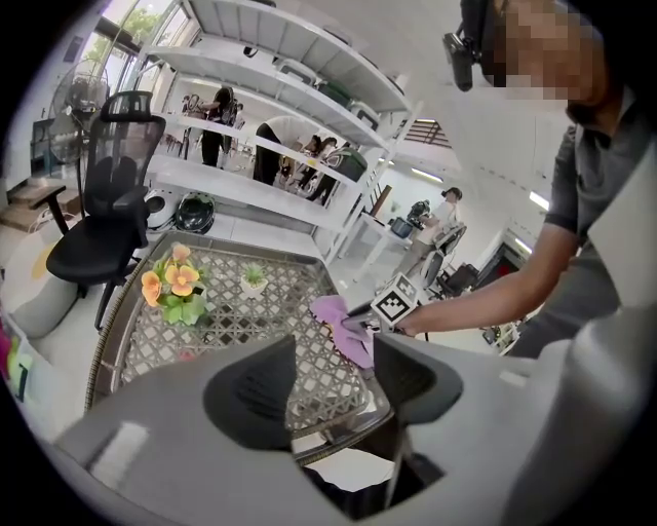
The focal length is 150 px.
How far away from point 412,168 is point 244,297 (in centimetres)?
615.2

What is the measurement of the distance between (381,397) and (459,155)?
12.576ft

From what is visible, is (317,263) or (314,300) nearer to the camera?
(314,300)

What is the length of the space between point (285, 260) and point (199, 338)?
0.40 metres

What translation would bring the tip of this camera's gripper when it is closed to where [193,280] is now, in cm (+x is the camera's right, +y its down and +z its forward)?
(-24.0, -2.1, 10.1)

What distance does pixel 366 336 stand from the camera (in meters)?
0.41

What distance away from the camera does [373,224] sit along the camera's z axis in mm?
1883

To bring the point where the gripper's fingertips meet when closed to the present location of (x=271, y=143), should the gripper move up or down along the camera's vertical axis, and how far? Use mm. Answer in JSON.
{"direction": "up", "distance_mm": 803}

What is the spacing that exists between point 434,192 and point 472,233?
1.71 metres

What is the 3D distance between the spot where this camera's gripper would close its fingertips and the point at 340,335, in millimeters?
322

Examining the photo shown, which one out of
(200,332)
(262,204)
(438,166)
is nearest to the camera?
(200,332)

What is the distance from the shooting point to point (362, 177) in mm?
1356

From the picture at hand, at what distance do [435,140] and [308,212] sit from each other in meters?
4.75

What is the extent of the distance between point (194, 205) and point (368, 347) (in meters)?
1.53

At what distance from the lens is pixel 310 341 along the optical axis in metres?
0.38

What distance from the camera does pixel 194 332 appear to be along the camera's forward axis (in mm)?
245

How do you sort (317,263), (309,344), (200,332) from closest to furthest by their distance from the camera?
(200,332), (309,344), (317,263)

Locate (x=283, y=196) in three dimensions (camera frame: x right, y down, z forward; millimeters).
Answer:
(-447, -625, 1385)

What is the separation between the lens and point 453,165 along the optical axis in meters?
2.83

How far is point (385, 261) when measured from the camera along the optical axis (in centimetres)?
329.0

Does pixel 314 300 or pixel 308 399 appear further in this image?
pixel 314 300

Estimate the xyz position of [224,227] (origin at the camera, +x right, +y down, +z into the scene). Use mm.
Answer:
(-1019, -328, 1296)

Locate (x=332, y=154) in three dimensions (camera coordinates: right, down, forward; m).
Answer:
(0.014, -0.932, 1.186)

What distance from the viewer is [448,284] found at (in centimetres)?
290.1

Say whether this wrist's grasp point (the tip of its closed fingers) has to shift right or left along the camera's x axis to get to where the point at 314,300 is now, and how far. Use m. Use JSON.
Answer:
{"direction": "left", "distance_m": 0.059}

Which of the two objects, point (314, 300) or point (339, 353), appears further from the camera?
point (314, 300)

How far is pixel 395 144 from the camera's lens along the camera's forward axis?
106.9 centimetres
